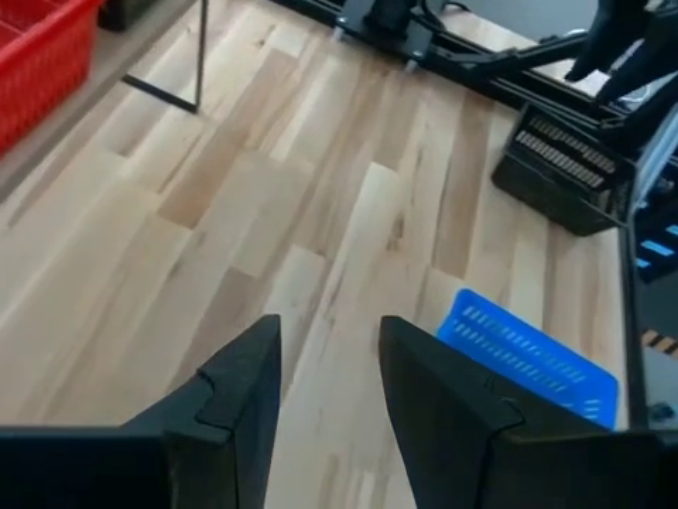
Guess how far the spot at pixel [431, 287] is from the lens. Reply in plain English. The spot at pixel [431, 287] sits about 47.3 centimeters away.
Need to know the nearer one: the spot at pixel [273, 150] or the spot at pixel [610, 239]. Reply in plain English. The closer one is the spot at pixel [273, 150].
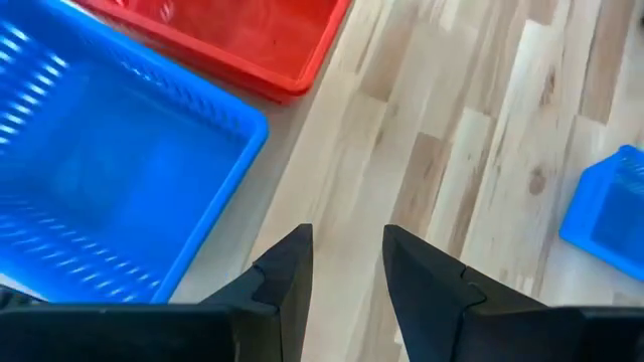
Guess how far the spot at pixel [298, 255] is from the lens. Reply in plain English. The spot at pixel [298, 255] sits about 7.9 centimeters away.
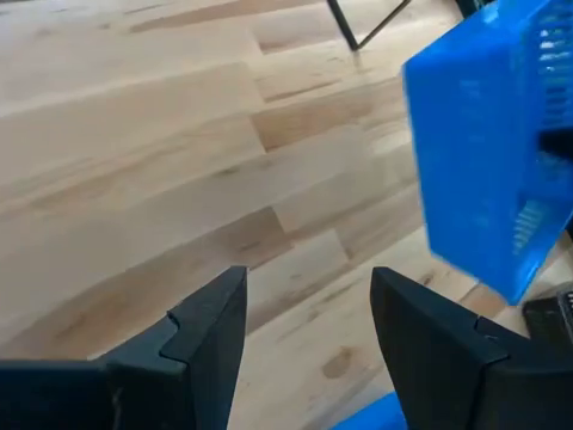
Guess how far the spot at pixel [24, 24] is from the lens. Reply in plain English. The spot at pixel [24, 24] sits about 28.7 centimeters away.
